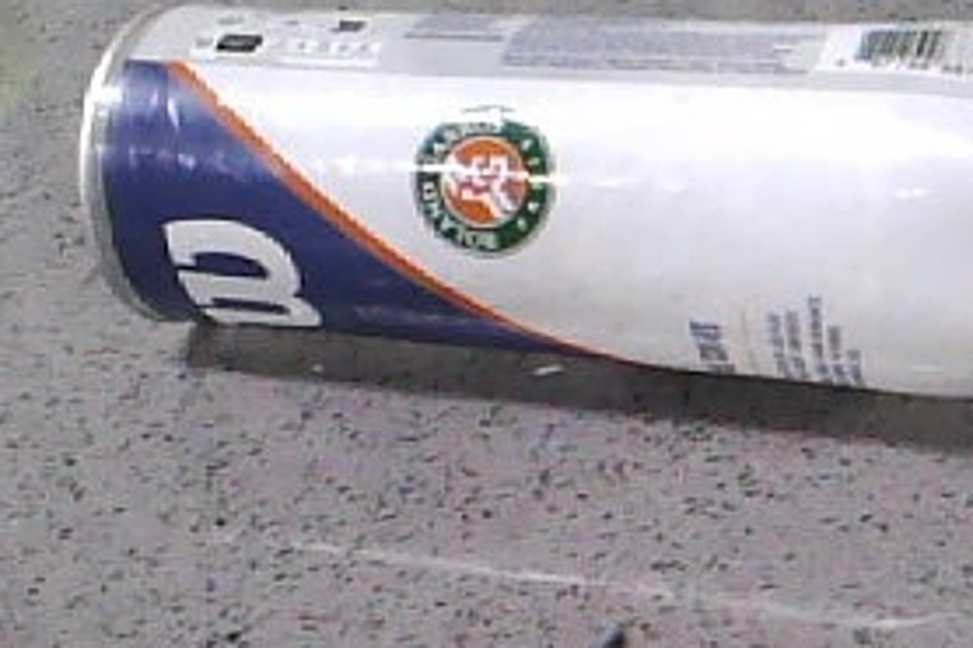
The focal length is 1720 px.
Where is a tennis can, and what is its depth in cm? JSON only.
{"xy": [617, 204], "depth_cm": 34.0}
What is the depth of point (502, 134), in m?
0.35
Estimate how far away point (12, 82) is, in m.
0.52
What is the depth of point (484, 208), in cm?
34.9
